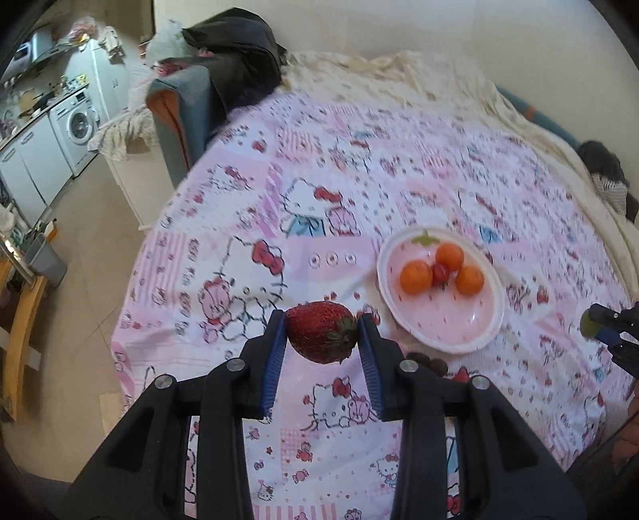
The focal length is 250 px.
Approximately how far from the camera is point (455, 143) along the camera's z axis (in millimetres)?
558

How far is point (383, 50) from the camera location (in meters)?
1.078

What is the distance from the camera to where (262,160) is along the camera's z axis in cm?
39.7

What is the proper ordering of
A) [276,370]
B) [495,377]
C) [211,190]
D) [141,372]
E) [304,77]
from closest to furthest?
[276,370] < [141,372] < [495,377] < [211,190] < [304,77]

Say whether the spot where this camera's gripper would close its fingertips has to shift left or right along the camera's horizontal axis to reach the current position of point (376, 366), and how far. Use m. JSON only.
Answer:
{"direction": "right", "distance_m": 0.020}

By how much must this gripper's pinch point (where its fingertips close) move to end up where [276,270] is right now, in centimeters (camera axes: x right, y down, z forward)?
(-5.2, -1.9, 15.3)

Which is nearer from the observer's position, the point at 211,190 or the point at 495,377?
the point at 495,377

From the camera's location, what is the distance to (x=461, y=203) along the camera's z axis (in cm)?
41.5

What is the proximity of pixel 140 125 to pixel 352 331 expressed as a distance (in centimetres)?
73.6

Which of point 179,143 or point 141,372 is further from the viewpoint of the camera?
point 179,143

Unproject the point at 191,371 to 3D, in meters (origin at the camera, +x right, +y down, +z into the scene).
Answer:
(-0.121, 0.107, 0.190)

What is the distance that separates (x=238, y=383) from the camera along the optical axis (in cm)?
6.9

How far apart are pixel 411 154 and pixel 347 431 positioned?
535mm

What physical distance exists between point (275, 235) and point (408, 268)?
0.173m

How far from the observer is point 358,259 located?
1.017 ft

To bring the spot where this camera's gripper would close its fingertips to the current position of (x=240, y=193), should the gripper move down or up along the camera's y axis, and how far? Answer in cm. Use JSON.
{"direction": "up", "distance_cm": 12.8}

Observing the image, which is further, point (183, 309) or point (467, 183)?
point (467, 183)

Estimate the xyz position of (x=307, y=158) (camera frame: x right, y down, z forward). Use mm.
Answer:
(-26, -184, 437)

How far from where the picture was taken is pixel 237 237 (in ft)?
0.960

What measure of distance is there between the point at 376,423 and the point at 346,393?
0.045 metres

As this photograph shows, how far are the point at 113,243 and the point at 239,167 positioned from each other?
3.162 ft

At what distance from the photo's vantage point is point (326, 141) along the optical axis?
49.3cm

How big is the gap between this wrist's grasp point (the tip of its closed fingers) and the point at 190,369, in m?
0.155

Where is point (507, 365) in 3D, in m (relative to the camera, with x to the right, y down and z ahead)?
(0.246, 0.143, 0.233)

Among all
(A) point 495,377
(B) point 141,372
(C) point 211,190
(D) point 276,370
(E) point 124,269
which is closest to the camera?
(D) point 276,370

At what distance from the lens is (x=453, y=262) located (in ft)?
1.004

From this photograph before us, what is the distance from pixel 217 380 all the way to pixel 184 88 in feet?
1.527
